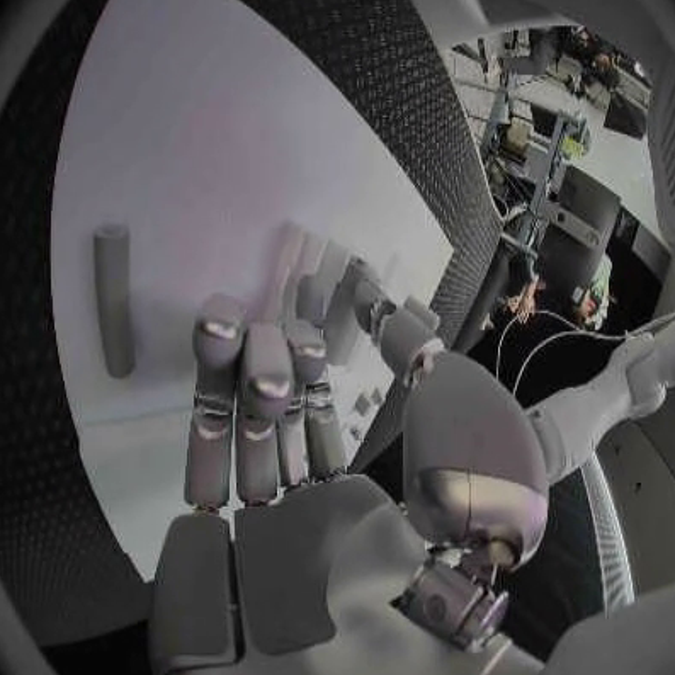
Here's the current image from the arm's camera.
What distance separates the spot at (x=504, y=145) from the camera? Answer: approx. 87 centimetres
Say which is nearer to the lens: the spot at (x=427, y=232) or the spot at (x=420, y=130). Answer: the spot at (x=420, y=130)
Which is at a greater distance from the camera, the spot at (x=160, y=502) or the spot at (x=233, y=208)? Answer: the spot at (x=160, y=502)
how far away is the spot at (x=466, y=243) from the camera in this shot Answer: approx. 37 centimetres
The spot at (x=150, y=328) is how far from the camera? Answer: approx. 9 centimetres
